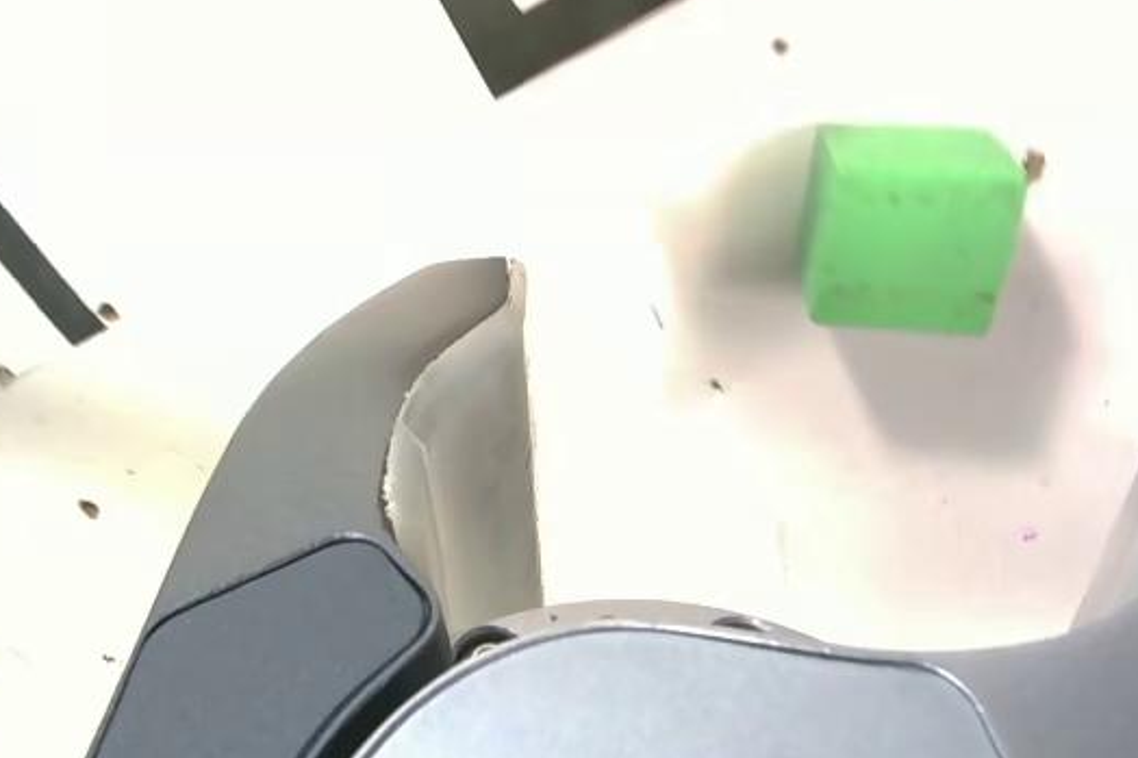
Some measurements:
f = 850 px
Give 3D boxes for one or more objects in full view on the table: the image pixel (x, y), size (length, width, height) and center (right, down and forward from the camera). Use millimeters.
green cube: [906, 229]; [43, 40, 40]; [80, -40, 212] mm

